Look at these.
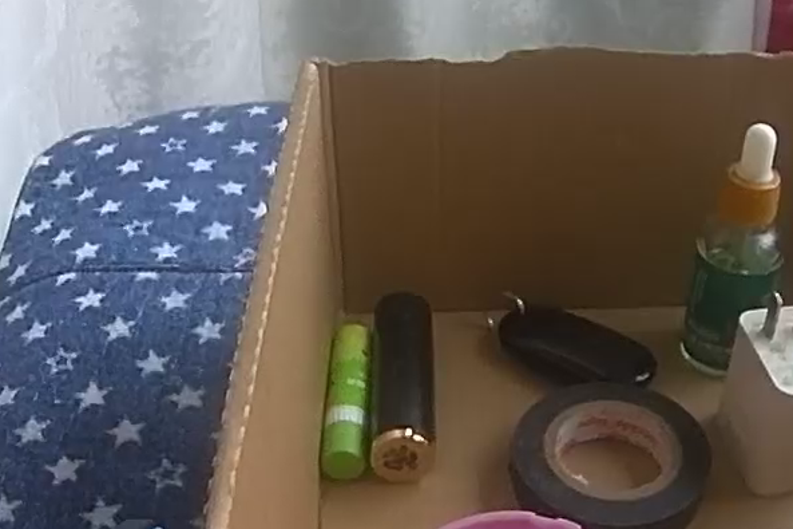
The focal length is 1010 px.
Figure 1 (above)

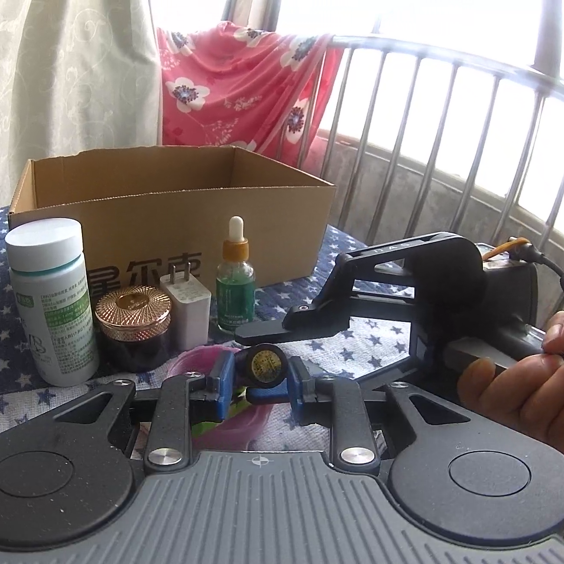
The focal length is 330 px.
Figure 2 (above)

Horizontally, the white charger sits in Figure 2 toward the left.
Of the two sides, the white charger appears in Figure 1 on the right.
